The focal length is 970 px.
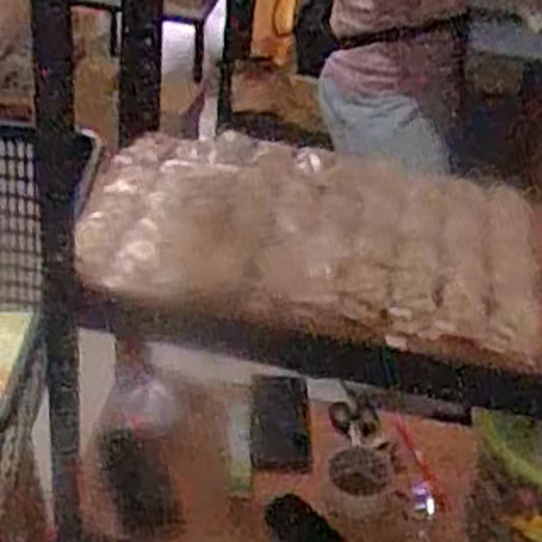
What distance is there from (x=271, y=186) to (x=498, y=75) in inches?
26.50

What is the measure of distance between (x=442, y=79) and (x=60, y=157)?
0.701 meters

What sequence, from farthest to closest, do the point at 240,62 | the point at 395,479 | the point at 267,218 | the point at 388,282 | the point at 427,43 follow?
the point at 240,62 → the point at 427,43 → the point at 395,479 → the point at 267,218 → the point at 388,282

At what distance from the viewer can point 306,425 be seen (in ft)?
4.177

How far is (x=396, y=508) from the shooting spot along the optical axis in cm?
119.5

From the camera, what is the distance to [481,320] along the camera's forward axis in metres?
0.920

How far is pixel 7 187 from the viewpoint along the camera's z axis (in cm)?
134.6

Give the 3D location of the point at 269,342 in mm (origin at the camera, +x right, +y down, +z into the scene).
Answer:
(-2, 71, 956)

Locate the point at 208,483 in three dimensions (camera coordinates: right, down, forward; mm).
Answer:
(-85, 285, 1291)

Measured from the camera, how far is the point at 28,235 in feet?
4.570

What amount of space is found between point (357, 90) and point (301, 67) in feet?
2.297

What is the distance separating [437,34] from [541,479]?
2.733 feet

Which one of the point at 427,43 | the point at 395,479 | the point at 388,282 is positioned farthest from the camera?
the point at 427,43

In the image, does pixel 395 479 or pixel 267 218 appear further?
pixel 395 479

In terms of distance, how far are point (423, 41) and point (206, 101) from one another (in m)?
1.349

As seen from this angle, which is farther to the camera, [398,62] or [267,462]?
[398,62]

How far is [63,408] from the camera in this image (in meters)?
1.270

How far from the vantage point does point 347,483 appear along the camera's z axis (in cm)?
124.0

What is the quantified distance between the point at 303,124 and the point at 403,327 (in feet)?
6.019

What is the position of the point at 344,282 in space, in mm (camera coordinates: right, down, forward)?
(69, 11, 917)

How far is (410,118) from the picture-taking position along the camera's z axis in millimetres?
1722

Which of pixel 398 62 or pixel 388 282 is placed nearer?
pixel 388 282

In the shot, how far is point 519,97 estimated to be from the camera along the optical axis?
1.644m
